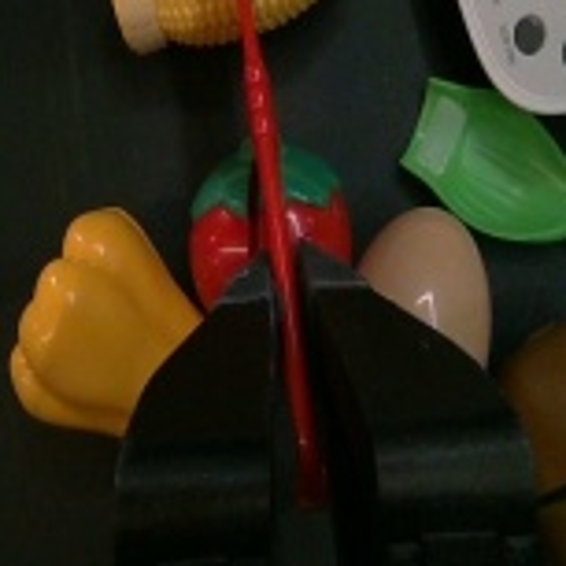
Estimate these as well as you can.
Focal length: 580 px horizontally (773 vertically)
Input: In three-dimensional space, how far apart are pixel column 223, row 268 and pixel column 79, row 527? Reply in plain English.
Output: Around 9.3 cm, point to point.
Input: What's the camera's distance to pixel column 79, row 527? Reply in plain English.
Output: 20.3 cm or so.
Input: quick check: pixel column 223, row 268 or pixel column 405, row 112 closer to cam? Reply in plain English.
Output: Pixel column 223, row 268.
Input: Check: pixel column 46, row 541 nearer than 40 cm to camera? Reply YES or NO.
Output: YES.
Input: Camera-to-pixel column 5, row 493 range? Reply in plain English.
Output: Looks like 20.5 cm.
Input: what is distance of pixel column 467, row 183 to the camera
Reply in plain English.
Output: 19.6 cm from the camera.
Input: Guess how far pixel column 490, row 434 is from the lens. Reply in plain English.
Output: Pixel column 490, row 434 sits about 7.7 cm away.
